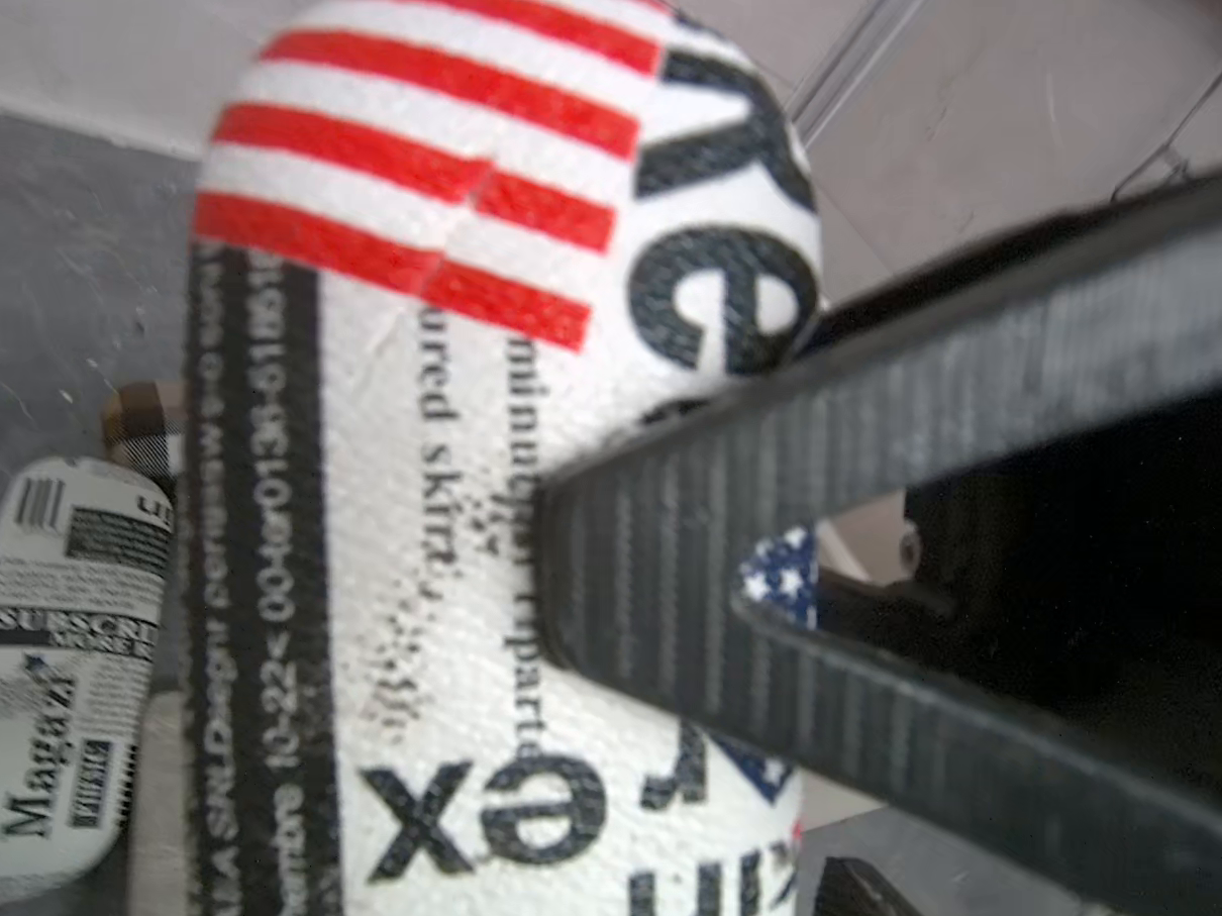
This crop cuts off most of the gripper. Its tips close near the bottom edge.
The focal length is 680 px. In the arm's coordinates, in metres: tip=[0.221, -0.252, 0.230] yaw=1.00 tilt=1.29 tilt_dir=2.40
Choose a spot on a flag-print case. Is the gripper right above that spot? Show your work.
Flag-print case: at (472, 687)
Where the gripper would land: (547, 914)
Error right in the image: about -0.034 m
Error up in the image: about 0.001 m
Image right, in the arm's axes = (cos(yaw), sin(yaw)) = (cos(1.00), sin(1.00)) = (0.540, 0.841)
Image up, in the arm's axes = (-sin(yaw), cos(yaw)) = (-0.841, 0.540)
Move = error right * image right + error up * image up = -0.034 * (0.540, 0.841) + 0.001 * (-0.841, 0.540) = (-0.019, -0.028) m
New position = tip + move = (0.221, -0.252) + (-0.019, -0.028) = (0.202, -0.280) m
Length of the move = sqrt((-0.019)^2 + (-0.028)^2) = 0.034 m
Lined up (within 0.02 m)? 0.034 >= 0.02, so no
